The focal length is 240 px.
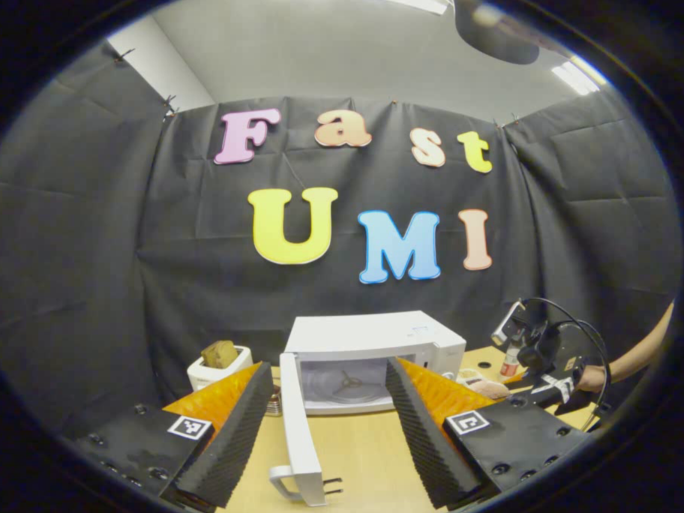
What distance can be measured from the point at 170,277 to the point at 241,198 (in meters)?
0.46

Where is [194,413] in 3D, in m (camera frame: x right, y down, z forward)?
(-0.061, 0.077, 0.066)

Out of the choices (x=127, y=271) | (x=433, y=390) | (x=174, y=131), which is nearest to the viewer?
(x=433, y=390)

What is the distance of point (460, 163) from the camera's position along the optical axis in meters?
1.02

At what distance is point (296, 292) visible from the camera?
0.86m

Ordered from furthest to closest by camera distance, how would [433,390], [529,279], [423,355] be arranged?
[529,279], [423,355], [433,390]

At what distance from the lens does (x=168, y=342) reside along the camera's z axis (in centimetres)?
73.6

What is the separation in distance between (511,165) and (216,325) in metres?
1.74

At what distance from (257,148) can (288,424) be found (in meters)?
1.06

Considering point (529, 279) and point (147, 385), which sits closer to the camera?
point (147, 385)

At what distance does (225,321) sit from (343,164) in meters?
0.85

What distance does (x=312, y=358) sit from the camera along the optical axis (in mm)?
477

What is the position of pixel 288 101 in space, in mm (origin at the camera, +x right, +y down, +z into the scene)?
(-251, -888, 944)

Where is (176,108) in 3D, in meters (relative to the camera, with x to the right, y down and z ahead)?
(-0.916, -0.977, 0.855)

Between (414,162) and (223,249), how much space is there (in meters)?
0.91

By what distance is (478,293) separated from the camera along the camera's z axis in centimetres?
95.9

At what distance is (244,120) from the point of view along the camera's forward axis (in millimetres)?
886

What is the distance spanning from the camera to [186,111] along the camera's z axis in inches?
31.84

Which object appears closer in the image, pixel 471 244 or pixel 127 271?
pixel 127 271

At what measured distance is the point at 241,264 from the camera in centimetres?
82.7

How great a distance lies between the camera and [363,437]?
1.436 feet

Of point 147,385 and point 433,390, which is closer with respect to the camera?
point 433,390

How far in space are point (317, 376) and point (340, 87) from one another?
2726mm
